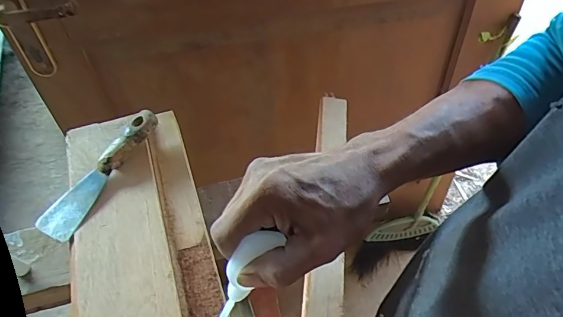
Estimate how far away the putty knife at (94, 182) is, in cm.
44.8
